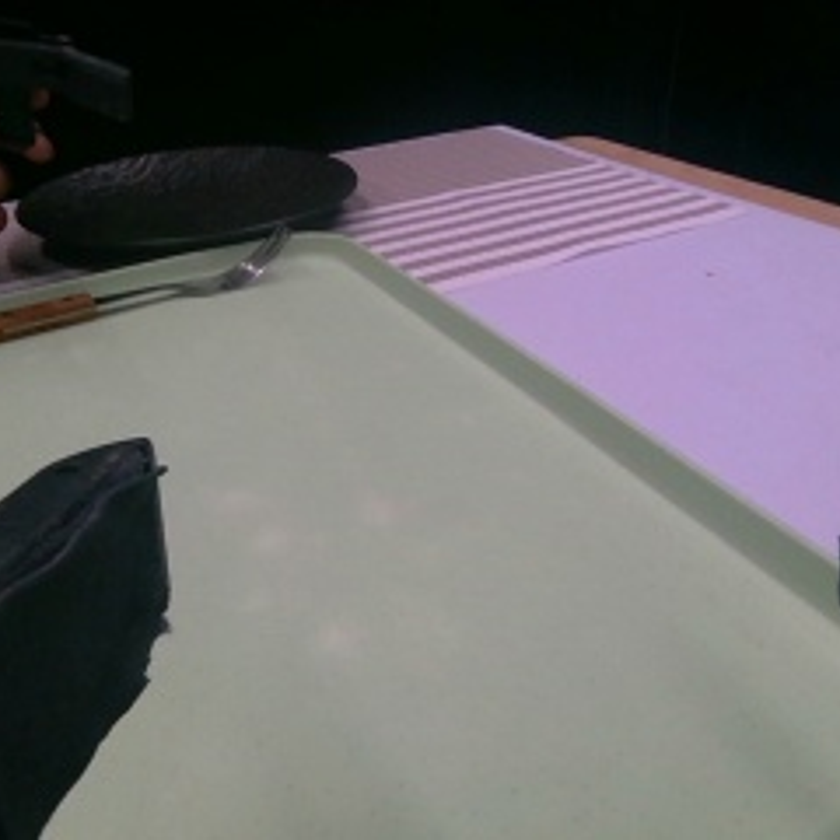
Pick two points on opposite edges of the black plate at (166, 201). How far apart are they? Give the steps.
Real size ≈ 20.1 cm
Edges: (27, 225), (352, 171)
Size in pixels = √((352 - 27)² + (225 - 171)²) = 329 px
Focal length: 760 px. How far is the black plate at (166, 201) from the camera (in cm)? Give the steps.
Distance from the camera = focal length · real size / size in pixels = 760 · 20.1 / 329 = 46.4 cm
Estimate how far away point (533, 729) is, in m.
0.17
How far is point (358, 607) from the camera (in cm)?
20.2
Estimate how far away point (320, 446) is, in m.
0.27
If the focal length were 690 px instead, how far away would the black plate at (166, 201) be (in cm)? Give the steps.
Distance from the camera = focal length · real size / size in pixels = 690 · 20.1 / 329 = 42.2 cm
